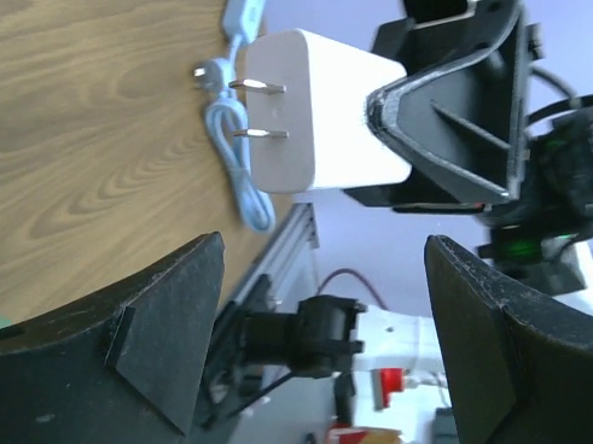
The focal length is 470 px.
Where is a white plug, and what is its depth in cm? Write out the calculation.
Location: (310, 82)
Opposite edges: (315, 34), (330, 187)
Apparent size = sqrt((330 - 315)^2 + (187 - 34)^2) = 154 px
Physical size ≈ 4.1 cm
Distance from the camera = focal length * physical size / apparent size = 470 * 4.1 / 154 = 12.5 cm
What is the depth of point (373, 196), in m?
0.213
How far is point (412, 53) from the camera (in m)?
0.242
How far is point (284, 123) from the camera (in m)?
0.128
